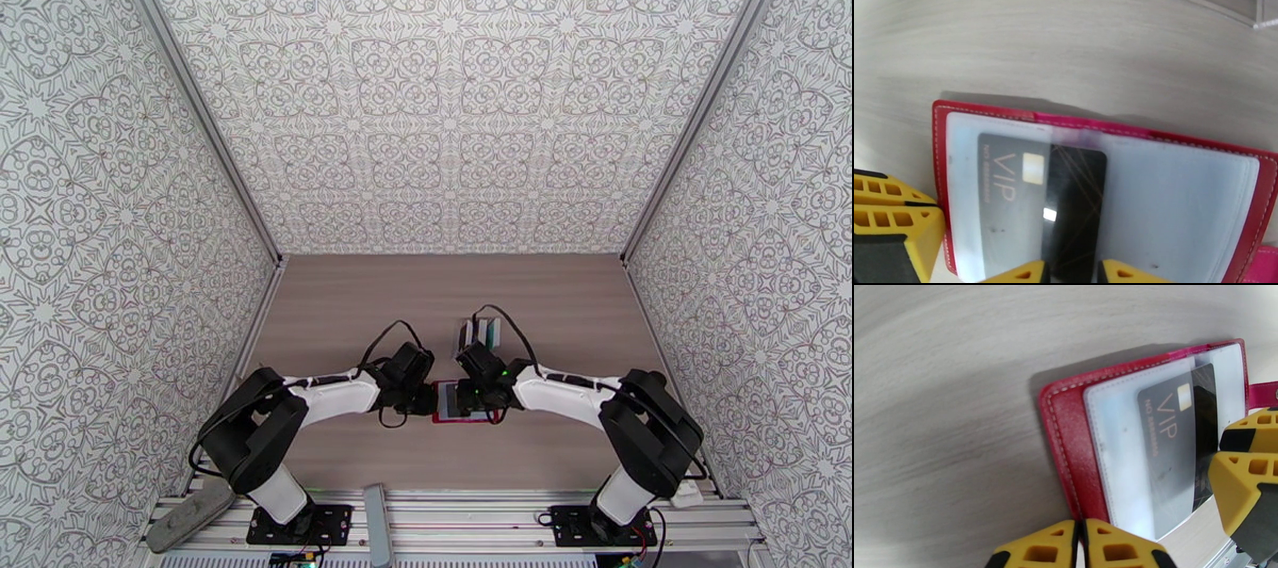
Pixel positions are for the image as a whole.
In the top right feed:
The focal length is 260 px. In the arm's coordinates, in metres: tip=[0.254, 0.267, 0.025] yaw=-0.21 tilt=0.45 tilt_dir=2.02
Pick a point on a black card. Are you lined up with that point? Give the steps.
Black card: pixel (1074, 211)
Where the gripper would land: (1087, 264)
Offset right in the picture ≈ -0.005 m
Offset up in the picture ≈ 0.022 m
Picture right, in the arm's axes = (cos(yaw), sin(yaw)) = (cos(-0.21), sin(-0.21)) = (0.978, -0.208)
Picture up, in the arm's axes = (-sin(yaw), cos(yaw)) = (0.208, 0.978)
Move = offset right * picture right + offset up * picture up = -0.005 * (0.978, -0.208) + 0.022 * (0.208, 0.978) = (0.000, 0.023) m
New position = tip + move = (0.254, 0.267) + (0.000, 0.023) = (0.254, 0.290) m
Length of the move = sqrt(0.000^2 + 0.023^2) = 0.023 m
Lined up (within 0.02 m)? 0.023 >= 0.02, so no
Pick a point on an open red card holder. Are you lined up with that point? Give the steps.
Open red card holder: pixel (1259, 198)
Where the gripper would land: (1087, 264)
Offset right in the picture ≈ 0.065 m
Offset up in the picture ≈ 0.029 m
Picture right, in the arm's axes = (cos(yaw), sin(yaw)) = (cos(-0.21), sin(-0.21)) = (0.978, -0.208)
Picture up, in the arm's axes = (-sin(yaw), cos(yaw)) = (0.208, 0.978)
Move = offset right * picture right + offset up * picture up = 0.065 * (0.978, -0.208) + 0.029 * (0.208, 0.978) = (0.070, 0.015) m
New position = tip + move = (0.254, 0.267) + (0.070, 0.015) = (0.324, 0.282) m
Length of the move = sqrt(0.070^2 + 0.015^2) = 0.072 m
Lined up (within 0.02 m)? 0.072 >= 0.02, so no
